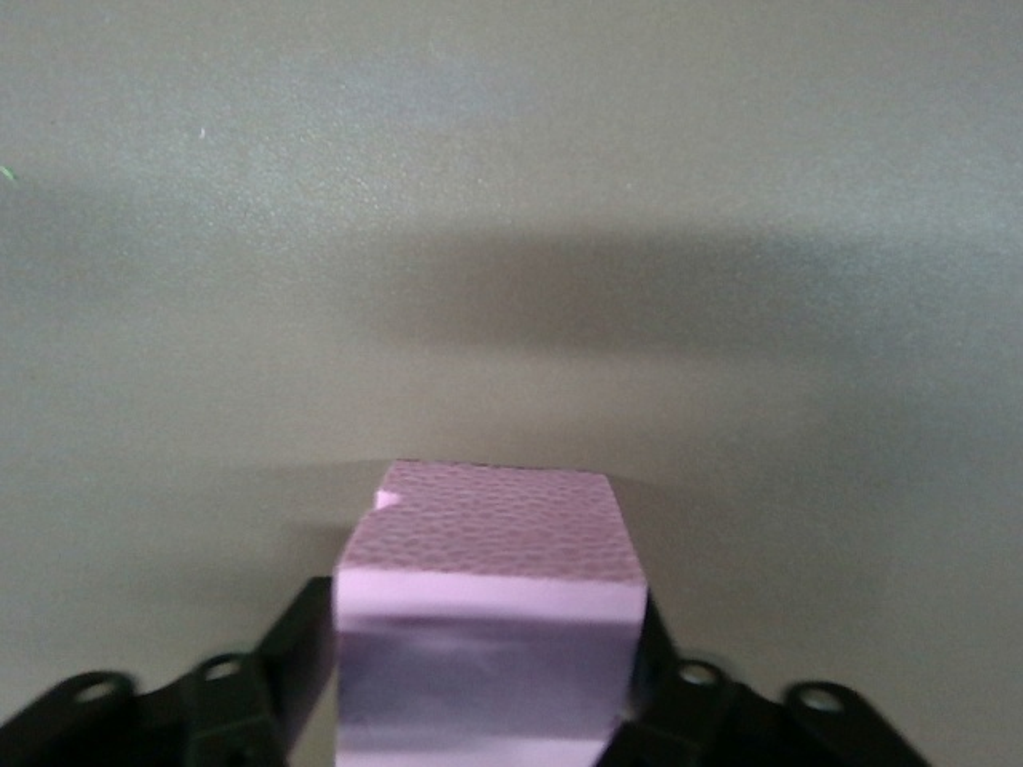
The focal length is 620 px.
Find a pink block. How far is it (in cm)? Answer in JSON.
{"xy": [491, 587], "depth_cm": 11.9}
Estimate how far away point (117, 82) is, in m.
0.150
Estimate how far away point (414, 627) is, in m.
0.121
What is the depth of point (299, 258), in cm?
16.1
